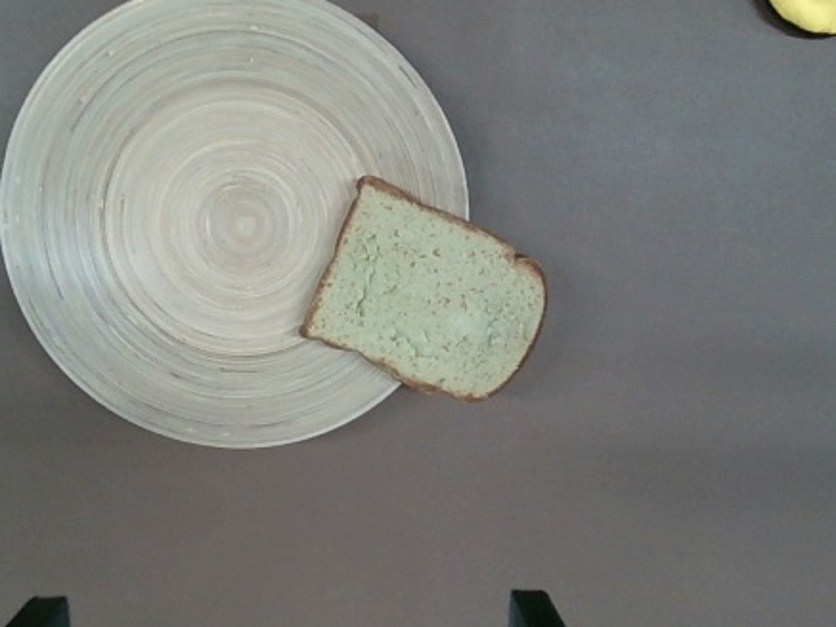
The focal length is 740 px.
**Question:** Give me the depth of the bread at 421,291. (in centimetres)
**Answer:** 47.8 centimetres.

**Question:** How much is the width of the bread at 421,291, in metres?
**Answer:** 0.140 metres.

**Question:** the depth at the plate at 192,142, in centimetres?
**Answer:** 50.0 centimetres.

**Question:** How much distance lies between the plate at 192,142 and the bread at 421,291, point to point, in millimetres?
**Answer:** 184 millimetres.

